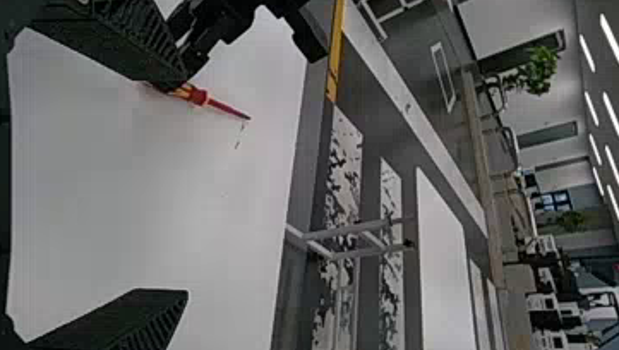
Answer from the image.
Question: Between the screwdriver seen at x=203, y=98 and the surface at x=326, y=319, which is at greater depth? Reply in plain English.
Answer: Of the pair the screwdriver seen at x=203, y=98 and the surface at x=326, y=319, the one farther out is the surface at x=326, y=319.

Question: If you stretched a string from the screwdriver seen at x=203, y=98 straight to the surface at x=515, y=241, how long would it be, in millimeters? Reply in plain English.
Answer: The vector from the screwdriver seen at x=203, y=98 to the surface at x=515, y=241 has a length of 7625 millimeters.

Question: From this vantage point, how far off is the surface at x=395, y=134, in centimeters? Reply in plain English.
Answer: The surface at x=395, y=134 sits 350 centimeters from the camera.

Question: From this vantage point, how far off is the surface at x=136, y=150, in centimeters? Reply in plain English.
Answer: Measured from the camera, the surface at x=136, y=150 is 46 centimeters away.

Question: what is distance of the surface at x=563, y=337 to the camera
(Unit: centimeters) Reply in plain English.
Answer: In camera coordinates, the surface at x=563, y=337 has a depth of 714 centimeters.

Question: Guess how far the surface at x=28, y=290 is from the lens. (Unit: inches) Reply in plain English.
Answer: The distance from the camera to the surface at x=28, y=290 is 13 inches.

